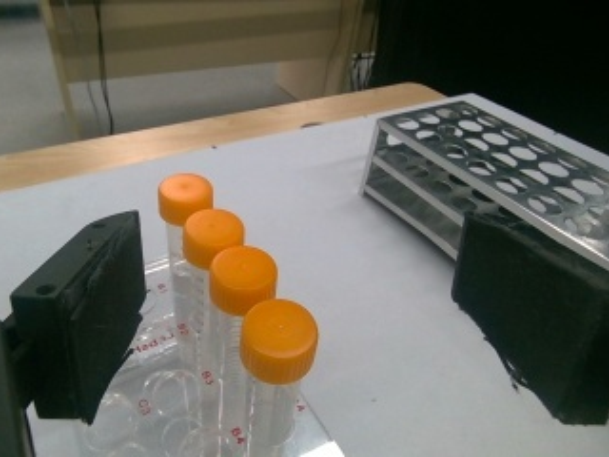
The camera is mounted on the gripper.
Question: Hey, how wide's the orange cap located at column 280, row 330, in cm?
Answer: 1.9 cm

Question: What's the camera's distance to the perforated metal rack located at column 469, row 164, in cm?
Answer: 28.0 cm

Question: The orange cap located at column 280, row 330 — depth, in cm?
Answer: 10.8 cm

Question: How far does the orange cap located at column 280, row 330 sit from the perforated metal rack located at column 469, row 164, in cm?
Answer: 23.1 cm

